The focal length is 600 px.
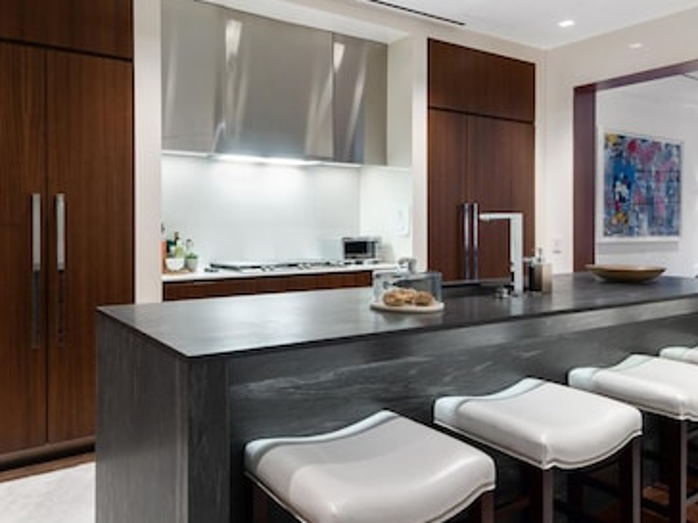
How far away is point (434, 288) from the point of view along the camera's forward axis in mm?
2021

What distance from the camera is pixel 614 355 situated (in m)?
2.65

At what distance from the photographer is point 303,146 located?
427 cm

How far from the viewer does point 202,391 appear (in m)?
1.29

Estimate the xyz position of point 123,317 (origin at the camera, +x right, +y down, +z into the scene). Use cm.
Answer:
(-67, 16, 172)

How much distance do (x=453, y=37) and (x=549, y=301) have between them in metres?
3.20

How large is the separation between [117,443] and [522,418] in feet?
3.79

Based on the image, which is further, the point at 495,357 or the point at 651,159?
the point at 651,159

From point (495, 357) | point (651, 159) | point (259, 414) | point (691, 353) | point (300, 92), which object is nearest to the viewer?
point (259, 414)

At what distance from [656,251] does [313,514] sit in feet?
24.1

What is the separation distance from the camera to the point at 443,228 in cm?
472

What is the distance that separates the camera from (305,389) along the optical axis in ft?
5.67

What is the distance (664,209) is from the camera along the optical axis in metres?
7.62

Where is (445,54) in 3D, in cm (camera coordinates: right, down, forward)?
(75, -163, 469)

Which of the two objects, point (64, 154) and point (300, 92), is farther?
point (300, 92)

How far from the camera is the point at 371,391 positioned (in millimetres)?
1855

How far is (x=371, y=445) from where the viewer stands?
1.55 metres

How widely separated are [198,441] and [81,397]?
2025 millimetres

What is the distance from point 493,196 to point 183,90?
271 cm

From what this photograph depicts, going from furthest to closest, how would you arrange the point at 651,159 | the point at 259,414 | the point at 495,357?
the point at 651,159, the point at 495,357, the point at 259,414

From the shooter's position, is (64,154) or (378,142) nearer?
(64,154)

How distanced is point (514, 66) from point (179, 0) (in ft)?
9.59

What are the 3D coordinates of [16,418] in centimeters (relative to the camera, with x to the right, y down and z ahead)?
(-162, 76, 280)
